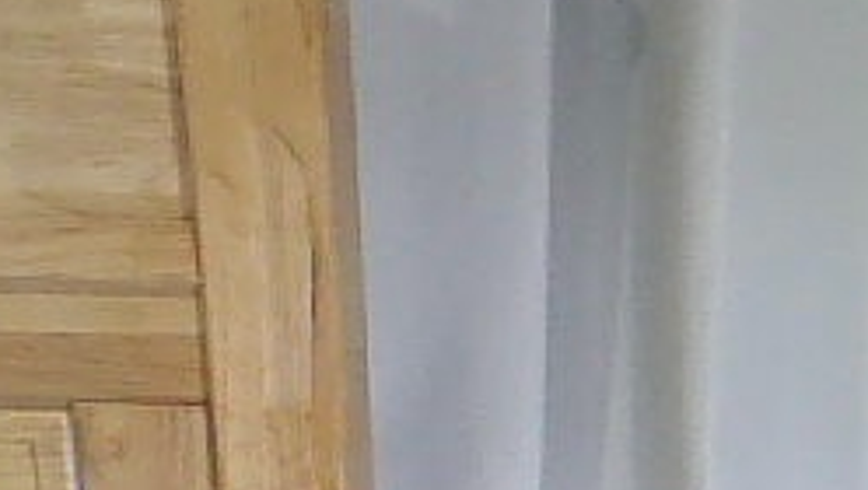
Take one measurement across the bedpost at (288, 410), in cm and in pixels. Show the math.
Physical size ≈ 7.1 cm
Edges: (216, 415), (366, 405)
Size in the image = √((366 − 216)² + (415 − 405)²) = 150 px
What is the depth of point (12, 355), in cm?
80.1
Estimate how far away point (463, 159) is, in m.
0.897
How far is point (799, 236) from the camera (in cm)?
86.2
